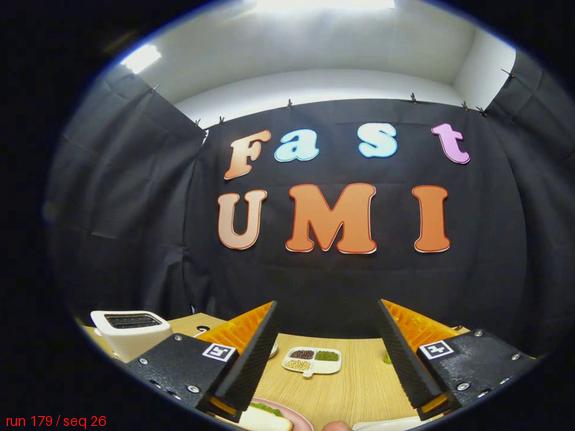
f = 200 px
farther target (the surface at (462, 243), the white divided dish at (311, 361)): surface at (462, 243)
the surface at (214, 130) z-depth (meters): 1.337
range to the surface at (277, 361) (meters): 0.406
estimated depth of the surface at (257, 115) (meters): 1.178
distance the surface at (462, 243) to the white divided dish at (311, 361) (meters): 0.754
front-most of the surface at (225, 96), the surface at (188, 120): surface at (188, 120)
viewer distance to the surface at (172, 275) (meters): 0.969
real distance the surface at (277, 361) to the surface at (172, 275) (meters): 0.858
